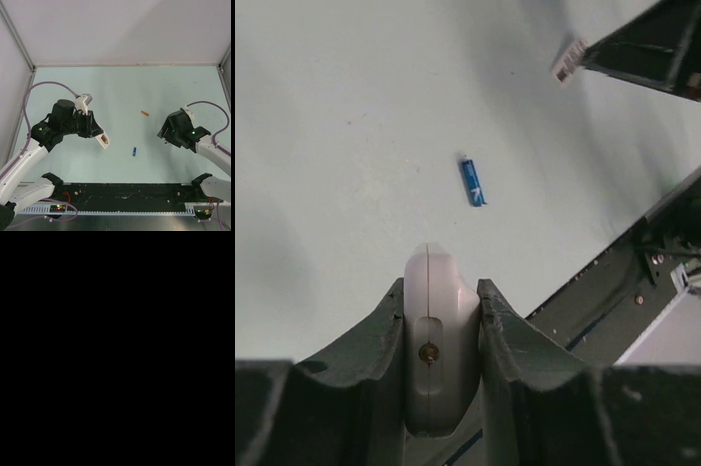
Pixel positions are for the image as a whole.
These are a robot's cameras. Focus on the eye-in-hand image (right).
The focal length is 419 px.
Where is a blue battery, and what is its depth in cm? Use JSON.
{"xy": [471, 181], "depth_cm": 37.2}
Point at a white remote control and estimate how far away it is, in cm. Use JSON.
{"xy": [431, 350], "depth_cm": 10.4}
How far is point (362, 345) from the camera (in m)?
0.09
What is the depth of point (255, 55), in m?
0.29
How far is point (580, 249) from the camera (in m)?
0.45
